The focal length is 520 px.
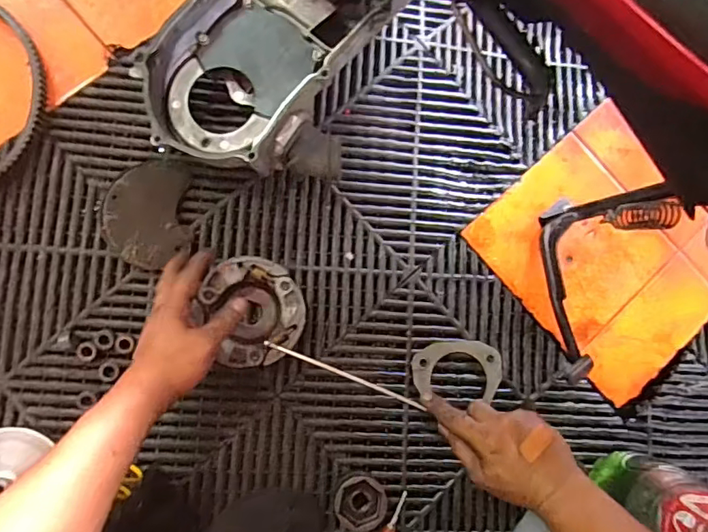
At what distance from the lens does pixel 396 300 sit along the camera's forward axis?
59.3 centimetres

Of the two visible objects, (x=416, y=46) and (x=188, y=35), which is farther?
(x=416, y=46)

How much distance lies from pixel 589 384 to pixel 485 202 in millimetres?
247

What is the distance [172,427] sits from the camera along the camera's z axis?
0.540 m

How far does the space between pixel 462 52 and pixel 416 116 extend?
0.106 metres

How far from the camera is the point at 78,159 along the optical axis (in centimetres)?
57.3

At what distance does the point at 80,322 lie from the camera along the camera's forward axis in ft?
1.794

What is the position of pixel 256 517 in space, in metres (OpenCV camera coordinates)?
(-0.103, 0.265, 0.543)

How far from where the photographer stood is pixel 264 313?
1.880ft

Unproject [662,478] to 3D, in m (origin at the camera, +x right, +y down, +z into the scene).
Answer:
(0.299, 0.205, 0.499)

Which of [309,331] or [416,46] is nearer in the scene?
[309,331]

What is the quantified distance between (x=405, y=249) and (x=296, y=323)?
154 mm

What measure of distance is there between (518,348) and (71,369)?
1.628ft

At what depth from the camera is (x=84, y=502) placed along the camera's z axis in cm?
34.5

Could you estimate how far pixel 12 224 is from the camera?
551mm

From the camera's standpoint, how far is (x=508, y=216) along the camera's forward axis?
0.626 metres

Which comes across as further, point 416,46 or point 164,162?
point 416,46

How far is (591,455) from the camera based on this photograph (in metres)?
0.594

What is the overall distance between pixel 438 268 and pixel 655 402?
0.299 meters

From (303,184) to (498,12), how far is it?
11.08 inches

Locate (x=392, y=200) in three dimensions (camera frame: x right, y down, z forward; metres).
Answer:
(0.045, -0.076, 0.610)
